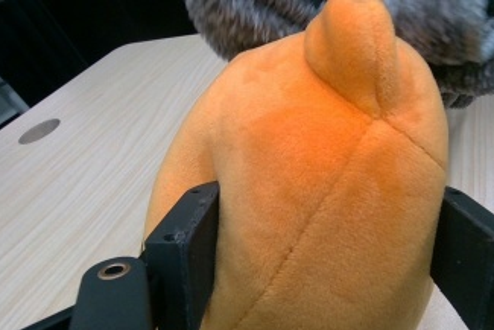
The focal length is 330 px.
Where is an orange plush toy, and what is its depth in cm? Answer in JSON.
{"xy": [312, 131], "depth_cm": 7.6}
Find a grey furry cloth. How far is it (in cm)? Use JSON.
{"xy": [262, 19], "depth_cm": 13.0}
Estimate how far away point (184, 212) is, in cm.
7.7
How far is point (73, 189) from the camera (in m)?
0.29
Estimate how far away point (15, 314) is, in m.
0.20
